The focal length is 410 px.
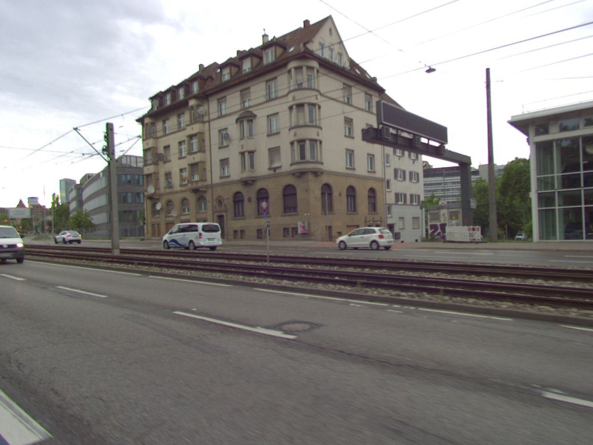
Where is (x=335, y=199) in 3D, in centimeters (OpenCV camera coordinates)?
(377, -217, 3950)

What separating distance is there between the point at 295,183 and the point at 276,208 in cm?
327

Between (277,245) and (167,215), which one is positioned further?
(167,215)

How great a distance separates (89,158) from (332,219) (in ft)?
69.6

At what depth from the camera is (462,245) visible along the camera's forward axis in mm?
25858

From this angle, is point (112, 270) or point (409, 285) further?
point (112, 270)

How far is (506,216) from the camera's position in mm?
70248

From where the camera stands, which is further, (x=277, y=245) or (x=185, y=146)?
(x=185, y=146)

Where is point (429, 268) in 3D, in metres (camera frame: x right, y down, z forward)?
(4.10, 1.39, 12.57)

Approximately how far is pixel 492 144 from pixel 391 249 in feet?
32.5

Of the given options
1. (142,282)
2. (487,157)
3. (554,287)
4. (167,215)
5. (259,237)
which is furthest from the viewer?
(167,215)

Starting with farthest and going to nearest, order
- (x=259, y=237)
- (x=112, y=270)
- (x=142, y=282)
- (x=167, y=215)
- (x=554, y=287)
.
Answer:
(x=167, y=215) → (x=259, y=237) → (x=112, y=270) → (x=142, y=282) → (x=554, y=287)

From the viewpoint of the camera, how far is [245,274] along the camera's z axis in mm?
12806

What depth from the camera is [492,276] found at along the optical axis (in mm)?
11250

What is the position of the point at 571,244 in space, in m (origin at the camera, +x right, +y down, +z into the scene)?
(15.36, 1.22, 22.60)

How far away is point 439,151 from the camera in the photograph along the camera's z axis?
2330cm

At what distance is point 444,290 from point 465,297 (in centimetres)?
48

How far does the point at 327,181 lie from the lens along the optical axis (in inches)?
1526

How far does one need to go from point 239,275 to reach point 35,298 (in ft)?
16.5

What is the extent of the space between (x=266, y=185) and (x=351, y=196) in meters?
8.81

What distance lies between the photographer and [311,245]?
3429 centimetres

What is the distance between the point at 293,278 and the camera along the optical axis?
11.6 metres

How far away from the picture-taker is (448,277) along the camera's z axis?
427 inches
